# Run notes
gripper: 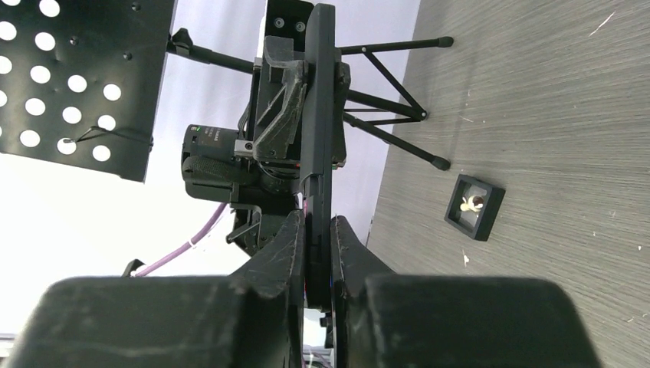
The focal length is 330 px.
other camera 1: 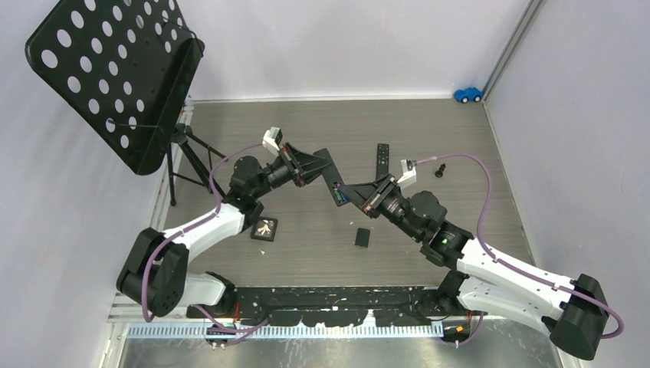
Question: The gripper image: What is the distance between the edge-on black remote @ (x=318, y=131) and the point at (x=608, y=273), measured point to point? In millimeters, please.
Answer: 289 mm

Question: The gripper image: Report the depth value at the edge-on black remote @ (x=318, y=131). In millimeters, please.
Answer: 144 mm

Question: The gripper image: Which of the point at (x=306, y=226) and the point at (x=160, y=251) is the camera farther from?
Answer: the point at (x=160, y=251)

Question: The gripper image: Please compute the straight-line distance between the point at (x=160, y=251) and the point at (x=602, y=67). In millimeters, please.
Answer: 821 mm

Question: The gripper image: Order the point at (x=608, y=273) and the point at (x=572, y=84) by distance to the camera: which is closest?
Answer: the point at (x=608, y=273)

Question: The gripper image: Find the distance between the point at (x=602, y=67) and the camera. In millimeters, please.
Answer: 311 mm

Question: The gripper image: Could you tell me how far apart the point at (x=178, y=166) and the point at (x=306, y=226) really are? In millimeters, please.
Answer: 688 mm

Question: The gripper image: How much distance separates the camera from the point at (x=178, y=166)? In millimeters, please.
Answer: 734 mm

